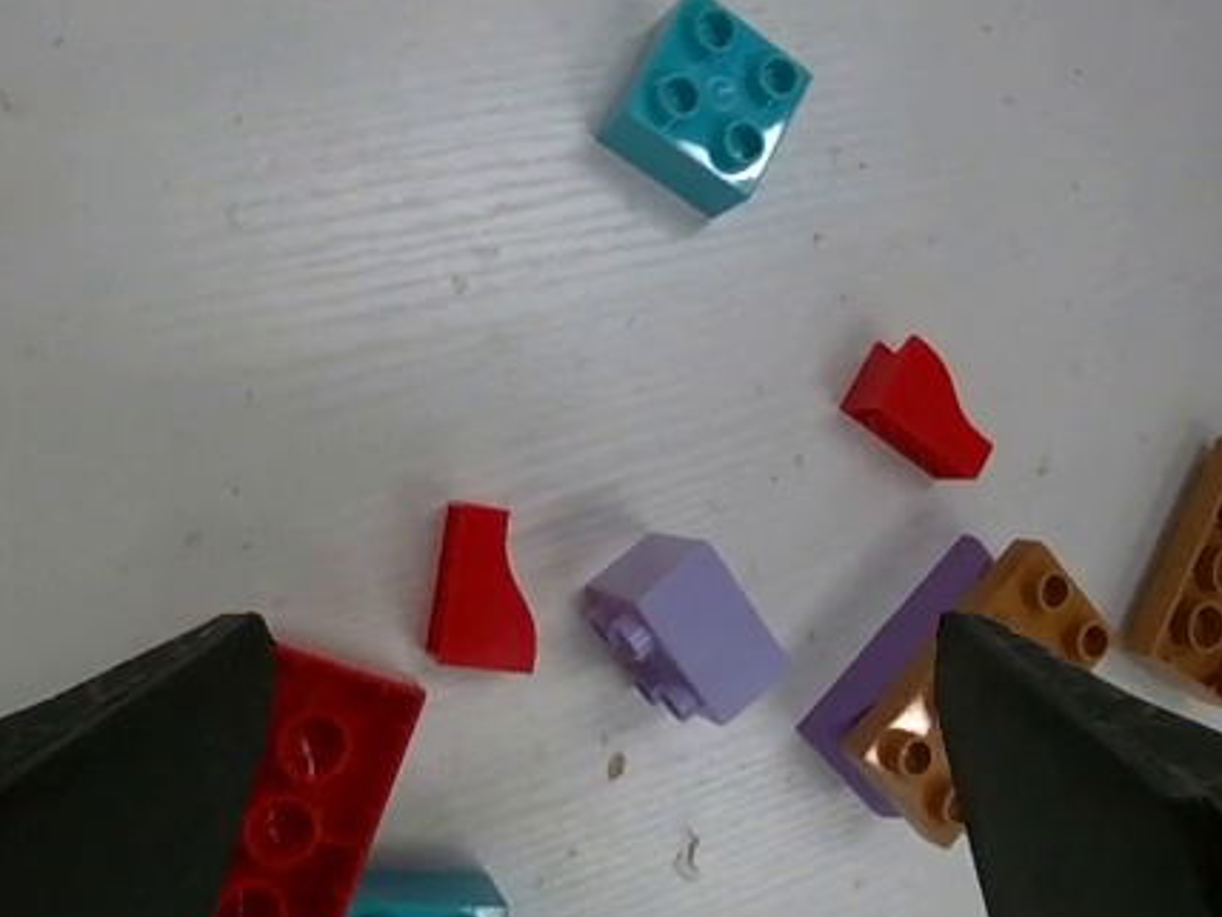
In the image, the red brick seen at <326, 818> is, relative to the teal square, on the left.
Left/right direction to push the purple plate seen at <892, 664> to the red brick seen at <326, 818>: left.
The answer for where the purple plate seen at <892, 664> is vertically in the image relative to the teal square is down.
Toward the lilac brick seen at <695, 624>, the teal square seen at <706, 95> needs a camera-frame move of 0.3 centimeters to the left, 10.6 centimeters down and 1.0 centimeters back.
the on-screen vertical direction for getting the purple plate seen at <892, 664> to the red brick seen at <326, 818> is down
